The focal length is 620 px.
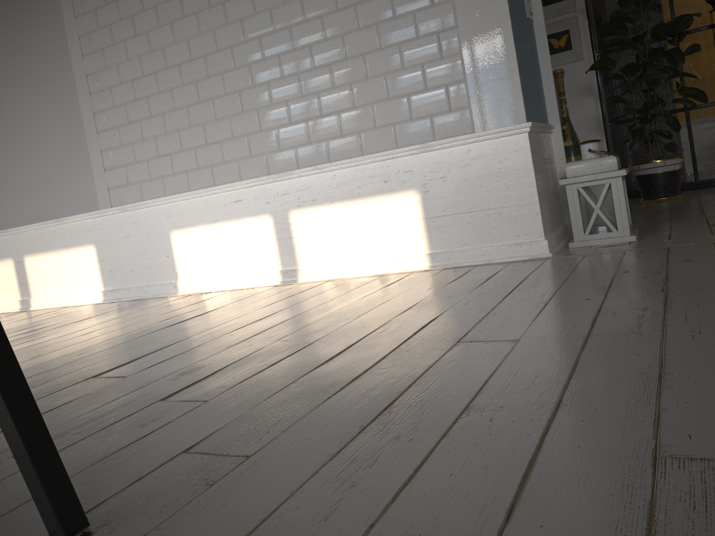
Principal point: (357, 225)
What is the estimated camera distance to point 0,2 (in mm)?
4182

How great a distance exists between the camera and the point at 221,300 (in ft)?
10.3

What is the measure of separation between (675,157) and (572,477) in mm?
4011

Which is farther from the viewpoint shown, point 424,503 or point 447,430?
point 447,430

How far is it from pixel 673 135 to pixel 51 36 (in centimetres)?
461

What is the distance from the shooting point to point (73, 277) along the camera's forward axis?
165 inches

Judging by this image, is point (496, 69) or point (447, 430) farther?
point (496, 69)

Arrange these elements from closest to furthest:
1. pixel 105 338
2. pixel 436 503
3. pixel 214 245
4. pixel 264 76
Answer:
1. pixel 436 503
2. pixel 105 338
3. pixel 264 76
4. pixel 214 245

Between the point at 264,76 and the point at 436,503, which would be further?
the point at 264,76

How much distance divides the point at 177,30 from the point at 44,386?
226cm

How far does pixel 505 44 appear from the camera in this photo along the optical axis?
105 inches

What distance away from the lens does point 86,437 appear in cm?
132

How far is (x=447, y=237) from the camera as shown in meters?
2.93

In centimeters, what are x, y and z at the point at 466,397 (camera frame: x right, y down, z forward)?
(21, 32, 117)

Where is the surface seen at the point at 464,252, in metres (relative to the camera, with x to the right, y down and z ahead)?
(0.50, 0.12, 2.88)

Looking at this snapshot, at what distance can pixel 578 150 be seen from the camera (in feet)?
15.9

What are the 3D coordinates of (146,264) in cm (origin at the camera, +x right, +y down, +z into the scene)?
(-132, 24, 385)

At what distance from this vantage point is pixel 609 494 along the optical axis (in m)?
0.76

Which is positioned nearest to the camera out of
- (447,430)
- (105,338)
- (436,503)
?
(436,503)

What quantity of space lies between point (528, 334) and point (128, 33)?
10.2ft

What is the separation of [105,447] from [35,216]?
3.54 metres

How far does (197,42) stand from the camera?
3.43 metres

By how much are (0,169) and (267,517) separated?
4.38 m
